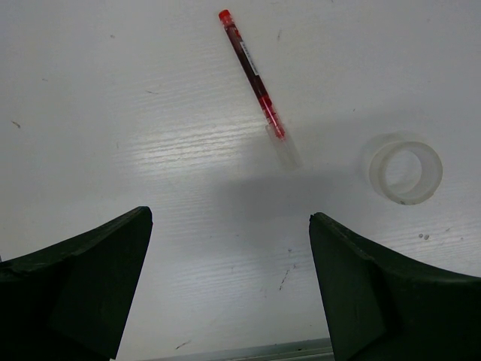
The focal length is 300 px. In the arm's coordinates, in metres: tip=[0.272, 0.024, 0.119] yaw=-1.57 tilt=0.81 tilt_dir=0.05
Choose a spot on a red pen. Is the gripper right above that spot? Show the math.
Red pen: pixel (276, 131)
Spot straight below the gripper: (239, 192)
Offset right in the picture ≈ 0.030 m
Offset up in the picture ≈ 0.053 m
Picture right, in the arm's axes = (cos(yaw), sin(yaw)) = (cos(-1.57), sin(-1.57)) = (0.001, -1.000)
Picture up, in the arm's axes = (-sin(yaw), cos(yaw)) = (1.000, 0.001)
Move = offset right · picture right + offset up · picture up = 0.030 · (0.001, -1.000) + 0.053 · (1.000, 0.001) = (0.053, -0.030) m
Goal = tip + move = (0.272, 0.024) + (0.053, -0.030) = (0.325, -0.006) m
Length of the move = √(0.053² + (-0.030)²) = 0.061 m
Lined up (within 0.02 m)? 0.061 ≥ 0.02, so no
